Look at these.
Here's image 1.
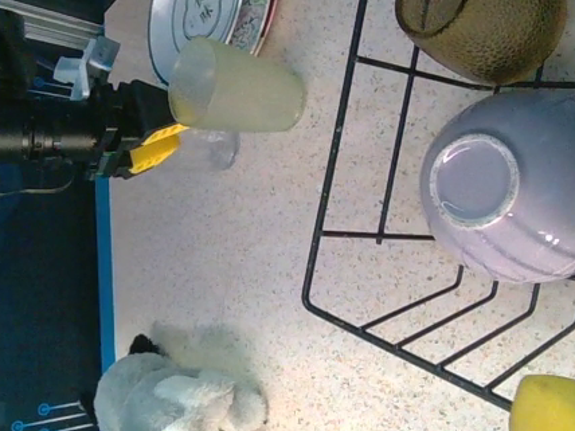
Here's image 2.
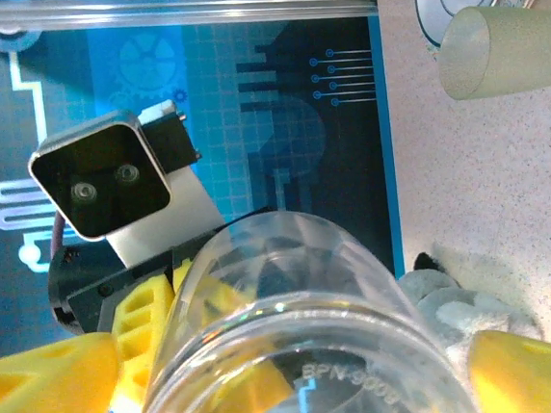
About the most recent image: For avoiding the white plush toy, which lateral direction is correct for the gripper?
left
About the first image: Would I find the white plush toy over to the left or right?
left
